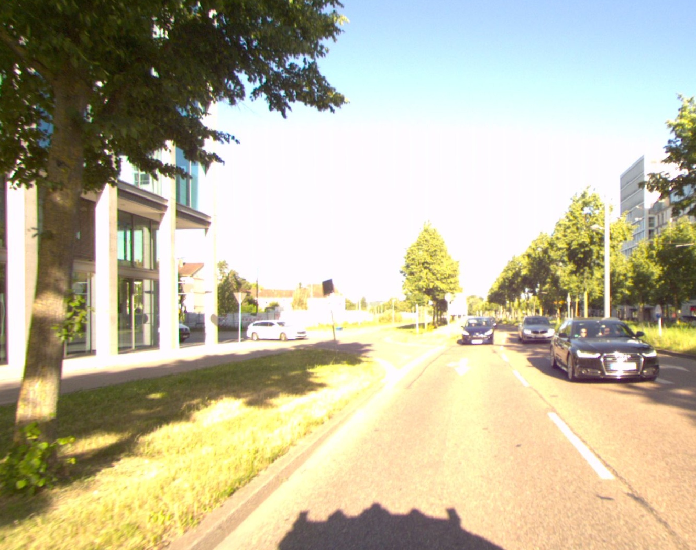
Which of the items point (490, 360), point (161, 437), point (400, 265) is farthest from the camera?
point (400, 265)

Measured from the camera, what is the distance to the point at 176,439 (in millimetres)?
6871

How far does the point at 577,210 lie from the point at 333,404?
2850 cm

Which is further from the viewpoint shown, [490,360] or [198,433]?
[490,360]

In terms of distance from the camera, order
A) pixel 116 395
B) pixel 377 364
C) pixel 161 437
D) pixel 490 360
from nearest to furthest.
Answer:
pixel 161 437 → pixel 116 395 → pixel 377 364 → pixel 490 360

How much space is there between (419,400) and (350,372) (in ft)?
15.3

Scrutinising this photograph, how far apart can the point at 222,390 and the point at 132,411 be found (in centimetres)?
216

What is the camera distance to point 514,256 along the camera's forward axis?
61.0 m

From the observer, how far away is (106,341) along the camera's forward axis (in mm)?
22186

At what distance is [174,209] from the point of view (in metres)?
27.1

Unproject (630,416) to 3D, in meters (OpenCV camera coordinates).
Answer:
(4.63, 2.31, 6.84)

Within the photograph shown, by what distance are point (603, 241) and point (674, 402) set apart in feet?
81.2

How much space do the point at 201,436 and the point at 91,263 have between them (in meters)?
19.8

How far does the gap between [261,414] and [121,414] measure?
2.33 metres

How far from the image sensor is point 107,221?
22537 millimetres

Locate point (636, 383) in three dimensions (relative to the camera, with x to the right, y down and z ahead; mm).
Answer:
(6678, 2475, 9719)

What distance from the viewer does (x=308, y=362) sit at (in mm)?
16910

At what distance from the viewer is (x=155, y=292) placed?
31.2 meters

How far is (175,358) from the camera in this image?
70.9ft

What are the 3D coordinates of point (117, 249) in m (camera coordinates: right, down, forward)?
(-9.09, -0.91, 22.92)

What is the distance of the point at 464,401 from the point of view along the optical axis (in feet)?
28.1

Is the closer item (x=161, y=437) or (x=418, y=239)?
(x=161, y=437)

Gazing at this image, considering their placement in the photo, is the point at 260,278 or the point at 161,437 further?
the point at 260,278
